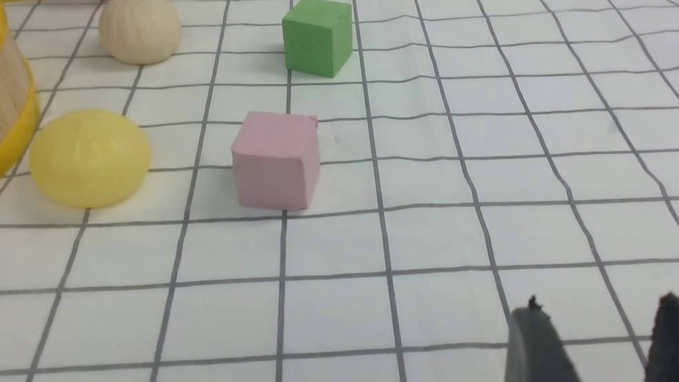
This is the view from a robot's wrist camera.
Which one is closer to the lens, the yellow bun @ x=90, y=159 or the surface at x=391, y=354, in this image?
Answer:
surface at x=391, y=354
Which one is closer to the lens, the surface at x=161, y=46 or the surface at x=105, y=298, in this image?
Answer:
surface at x=105, y=298
Are the camera and the surface at x=357, y=197 separated by more than 30 inches? (yes/no)
Answer:
No
The surface at x=448, y=29 and the surface at x=81, y=362: which is further from the camera?
Answer:
surface at x=448, y=29
Need depth of the surface at x=476, y=7 from the camera. (Unit: inches) Digits only.
Answer:
18.1
